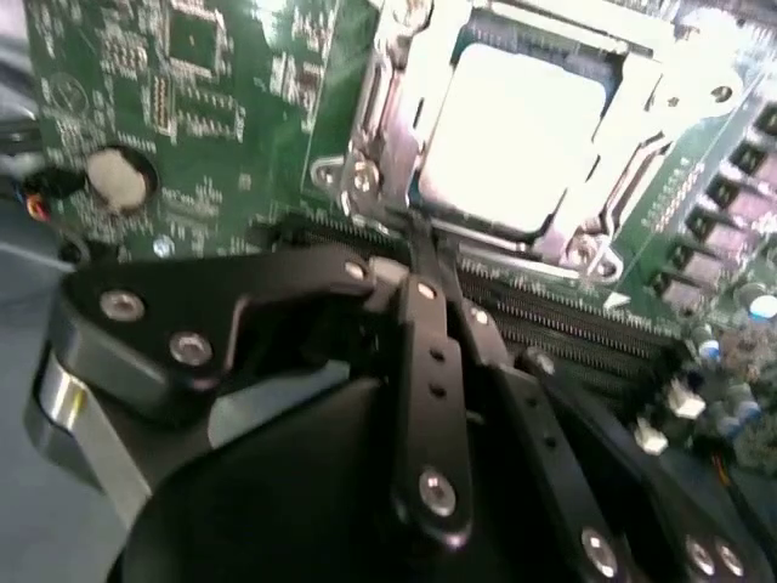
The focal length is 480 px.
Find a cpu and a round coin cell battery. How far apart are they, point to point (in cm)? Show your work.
Cpu: at (516, 135), depth ~ 12.8 cm
Round coin cell battery: at (119, 179), depth ~ 15.6 cm
Gap across the image ~ 12.2 cm
Depth gap = 15.6 - 12.8 = 2.8 cm
Total distance = sqrt(gap across the image**2 + depth gap**2) = sqrt(12.2**2 + 2.8**2) = 12.5 cm
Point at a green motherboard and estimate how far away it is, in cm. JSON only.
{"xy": [219, 109], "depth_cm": 14.5}
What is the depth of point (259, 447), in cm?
6.6
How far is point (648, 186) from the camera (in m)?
0.14
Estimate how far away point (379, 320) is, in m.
0.11
